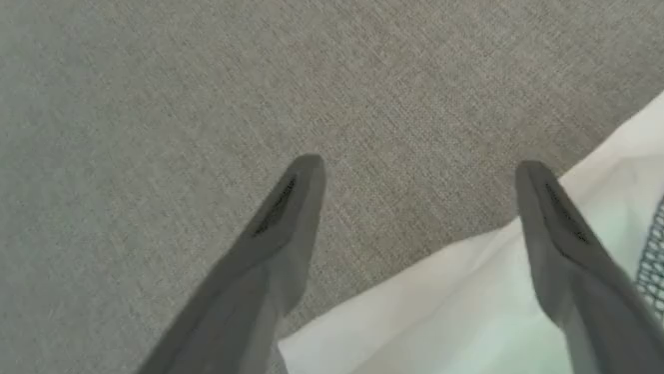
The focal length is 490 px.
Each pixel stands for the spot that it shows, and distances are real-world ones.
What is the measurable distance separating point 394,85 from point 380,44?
0.017m

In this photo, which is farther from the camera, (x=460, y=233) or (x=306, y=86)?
(x=306, y=86)

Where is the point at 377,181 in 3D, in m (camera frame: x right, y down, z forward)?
(0.015, -0.002, 0.156)

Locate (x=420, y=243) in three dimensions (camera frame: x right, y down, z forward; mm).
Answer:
(27, 17, 148)

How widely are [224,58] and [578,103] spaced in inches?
4.98

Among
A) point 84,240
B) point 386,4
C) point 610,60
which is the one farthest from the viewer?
point 84,240

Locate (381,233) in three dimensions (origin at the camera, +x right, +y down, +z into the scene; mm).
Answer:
(16, 14, 153)

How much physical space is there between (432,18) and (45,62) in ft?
0.556

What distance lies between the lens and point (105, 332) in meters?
0.184

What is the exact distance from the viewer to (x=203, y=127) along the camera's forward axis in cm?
18.3

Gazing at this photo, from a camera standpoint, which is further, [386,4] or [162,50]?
[162,50]

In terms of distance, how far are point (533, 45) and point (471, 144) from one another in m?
0.039

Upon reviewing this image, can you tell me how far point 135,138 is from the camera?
194mm

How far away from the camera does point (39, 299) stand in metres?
0.197

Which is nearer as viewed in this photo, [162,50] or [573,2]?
[573,2]

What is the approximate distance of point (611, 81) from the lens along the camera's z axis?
0.449ft

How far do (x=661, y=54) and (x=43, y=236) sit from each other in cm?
22.5

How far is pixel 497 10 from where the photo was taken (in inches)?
6.03

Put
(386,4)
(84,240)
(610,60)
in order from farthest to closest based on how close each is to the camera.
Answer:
(84,240) → (386,4) → (610,60)

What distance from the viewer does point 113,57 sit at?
0.681 ft

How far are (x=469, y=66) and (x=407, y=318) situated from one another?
3.15 inches

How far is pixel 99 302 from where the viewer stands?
0.187m

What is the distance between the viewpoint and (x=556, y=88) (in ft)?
0.467
